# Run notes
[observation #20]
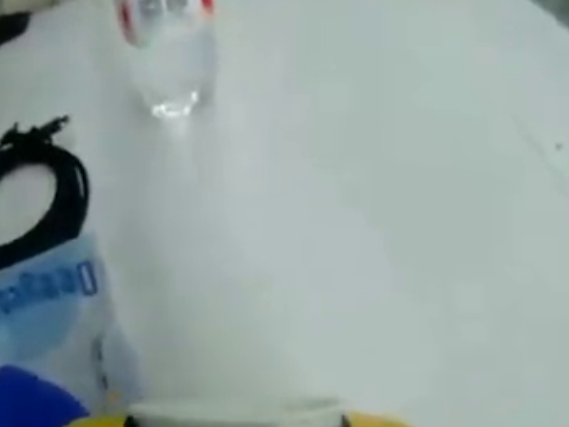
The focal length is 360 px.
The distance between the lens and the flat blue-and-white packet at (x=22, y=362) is 4.9 inches.
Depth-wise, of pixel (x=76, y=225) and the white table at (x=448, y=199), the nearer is pixel (x=76, y=225).
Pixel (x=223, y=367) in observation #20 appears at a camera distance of 5.6 inches.
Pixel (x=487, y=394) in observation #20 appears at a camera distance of 5.5 inches.
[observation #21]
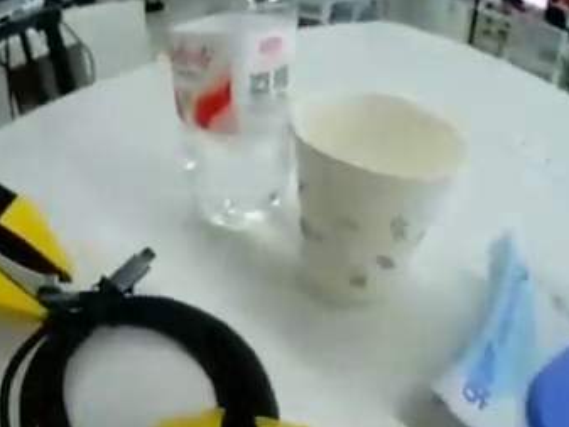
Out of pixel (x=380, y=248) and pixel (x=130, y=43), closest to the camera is pixel (x=380, y=248).
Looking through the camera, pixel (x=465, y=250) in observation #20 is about 7.3 inches away.
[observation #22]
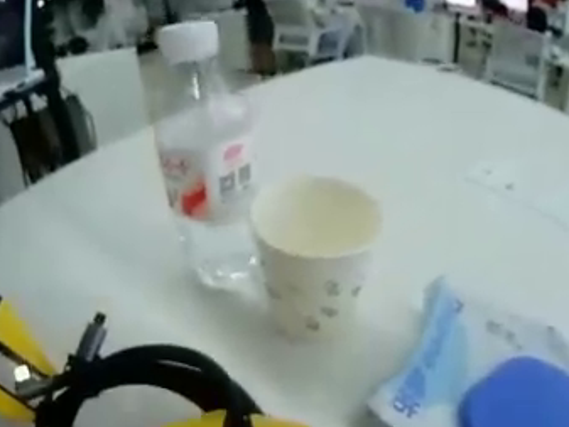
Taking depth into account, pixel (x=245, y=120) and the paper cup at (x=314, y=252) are 3.5 inches apart.
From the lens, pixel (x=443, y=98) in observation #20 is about 10.6 inches away.
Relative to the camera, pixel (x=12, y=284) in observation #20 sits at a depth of 5.2 inches.
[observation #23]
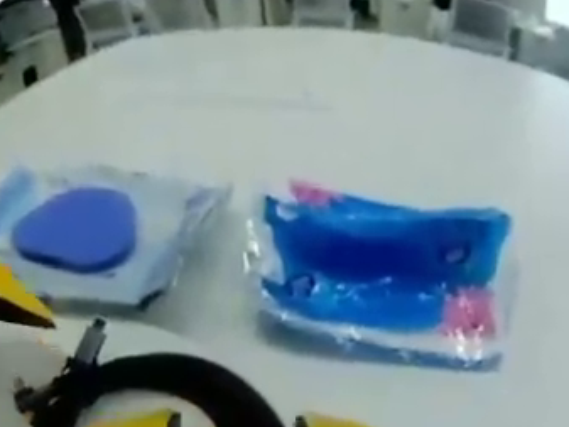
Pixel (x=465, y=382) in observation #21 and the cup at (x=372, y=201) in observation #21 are 3.1 inches apart.
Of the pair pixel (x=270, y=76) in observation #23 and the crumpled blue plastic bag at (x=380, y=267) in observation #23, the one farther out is pixel (x=270, y=76) in observation #23.
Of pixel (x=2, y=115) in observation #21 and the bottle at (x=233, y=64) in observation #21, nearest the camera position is the bottle at (x=233, y=64) in observation #21.
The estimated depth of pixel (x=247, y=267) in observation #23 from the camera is 8.0 inches.
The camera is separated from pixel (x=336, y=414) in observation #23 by 5.3 inches.
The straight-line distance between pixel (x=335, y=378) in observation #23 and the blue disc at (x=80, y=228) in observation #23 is 7.4 inches.
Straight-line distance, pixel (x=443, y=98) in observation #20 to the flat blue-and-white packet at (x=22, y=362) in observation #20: 13.2 inches.
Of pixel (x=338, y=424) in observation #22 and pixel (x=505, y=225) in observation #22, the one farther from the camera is pixel (x=505, y=225) in observation #22.
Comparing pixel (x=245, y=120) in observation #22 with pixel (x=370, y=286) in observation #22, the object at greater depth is pixel (x=370, y=286) in observation #22.
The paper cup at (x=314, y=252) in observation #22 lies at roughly 6.5 inches from the camera.
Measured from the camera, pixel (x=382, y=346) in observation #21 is 5.9 inches away.
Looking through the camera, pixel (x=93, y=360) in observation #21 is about 5.2 inches away.
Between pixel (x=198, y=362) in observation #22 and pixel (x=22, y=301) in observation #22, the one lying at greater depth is pixel (x=22, y=301) in observation #22.
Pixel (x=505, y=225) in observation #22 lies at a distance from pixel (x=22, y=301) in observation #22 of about 17.9 inches.
